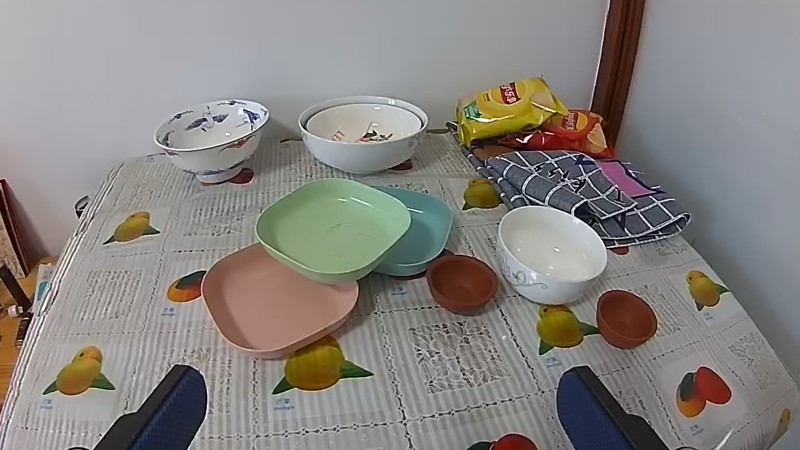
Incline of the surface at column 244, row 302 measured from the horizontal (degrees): 5
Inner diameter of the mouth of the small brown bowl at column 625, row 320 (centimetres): 6.0
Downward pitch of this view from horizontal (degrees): 37
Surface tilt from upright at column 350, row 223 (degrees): 74
